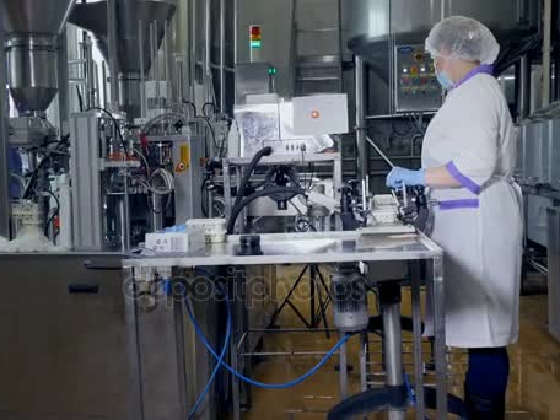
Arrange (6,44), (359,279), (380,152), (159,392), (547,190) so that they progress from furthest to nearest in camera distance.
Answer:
1. (380,152)
2. (547,190)
3. (6,44)
4. (159,392)
5. (359,279)

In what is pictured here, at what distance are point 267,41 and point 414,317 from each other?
14.2ft

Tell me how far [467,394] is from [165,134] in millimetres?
1464

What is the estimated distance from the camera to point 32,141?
2393 millimetres

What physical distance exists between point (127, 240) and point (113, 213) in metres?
0.17

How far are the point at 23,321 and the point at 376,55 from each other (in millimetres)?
3745

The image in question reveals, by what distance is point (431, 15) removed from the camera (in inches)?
189

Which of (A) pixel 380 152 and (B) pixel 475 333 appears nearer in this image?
(B) pixel 475 333

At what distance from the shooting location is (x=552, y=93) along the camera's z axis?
5.06 m

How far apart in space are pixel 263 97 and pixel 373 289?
1262mm

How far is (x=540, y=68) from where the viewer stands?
5.28 meters

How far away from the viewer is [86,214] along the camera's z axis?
2.18m

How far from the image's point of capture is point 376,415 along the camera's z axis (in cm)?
249

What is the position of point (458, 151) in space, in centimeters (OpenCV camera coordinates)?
(50, -16, 192)

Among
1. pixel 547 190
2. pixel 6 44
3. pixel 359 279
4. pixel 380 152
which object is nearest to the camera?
pixel 359 279

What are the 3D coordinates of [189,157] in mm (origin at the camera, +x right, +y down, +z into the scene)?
(-345, -199, 2546)

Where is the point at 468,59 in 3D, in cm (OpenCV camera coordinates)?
(57, -45, 205)

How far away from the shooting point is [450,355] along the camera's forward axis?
2.82m

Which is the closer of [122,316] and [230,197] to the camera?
[122,316]

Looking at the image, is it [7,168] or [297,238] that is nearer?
[297,238]

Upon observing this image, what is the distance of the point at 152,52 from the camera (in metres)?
3.31

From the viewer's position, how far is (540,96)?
5075 millimetres

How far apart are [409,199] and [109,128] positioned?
1.02m
